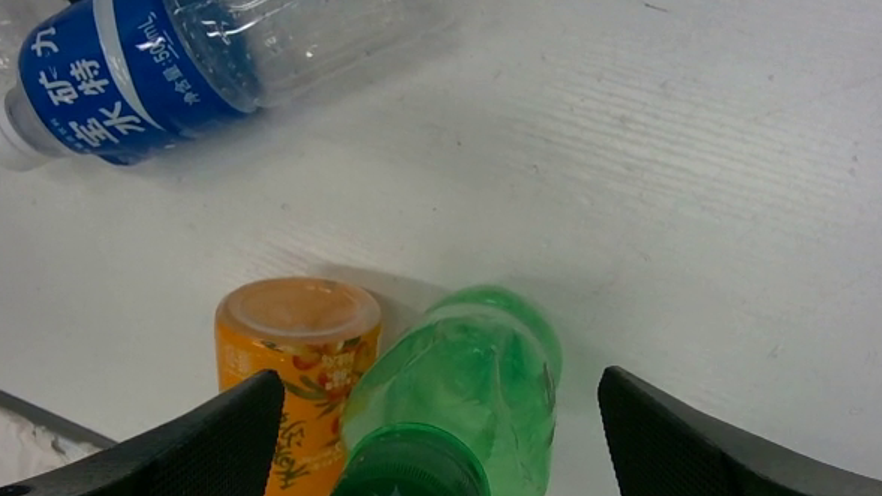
Suppose a half-photo thumbnail must include the orange bottle located at (297, 379). Which half, left or right, should it show?
Left.
Suppose the orange bottle located at (297, 379) slid a tiny bit left within the picture. Would its on-screen distance from the green bottle located at (473, 396) grow?
Yes.
If pixel size alone were used to judge real size, would that method overestimate or underestimate the orange bottle located at (297, 379) relative to the green bottle located at (473, 396)?
Underestimate.
